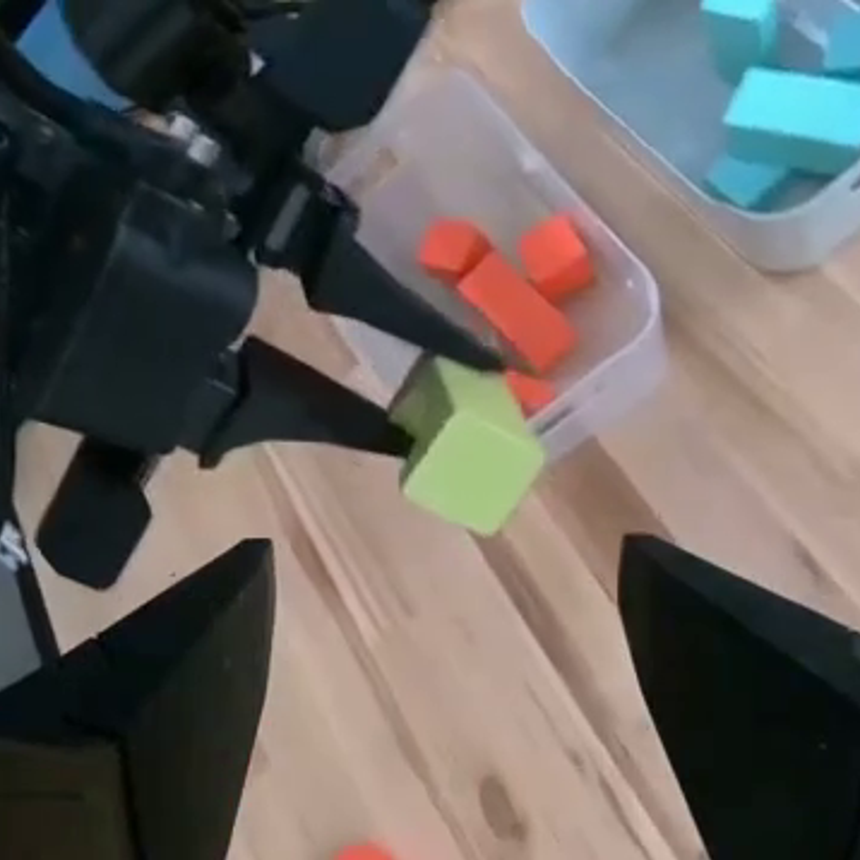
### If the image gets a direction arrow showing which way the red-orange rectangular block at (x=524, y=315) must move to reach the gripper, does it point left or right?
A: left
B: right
A

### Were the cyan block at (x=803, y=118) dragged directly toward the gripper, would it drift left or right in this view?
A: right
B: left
B

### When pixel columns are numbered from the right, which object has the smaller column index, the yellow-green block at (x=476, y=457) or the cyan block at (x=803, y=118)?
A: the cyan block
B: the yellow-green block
A

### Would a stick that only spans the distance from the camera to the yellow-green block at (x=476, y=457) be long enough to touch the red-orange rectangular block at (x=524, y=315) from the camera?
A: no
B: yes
A

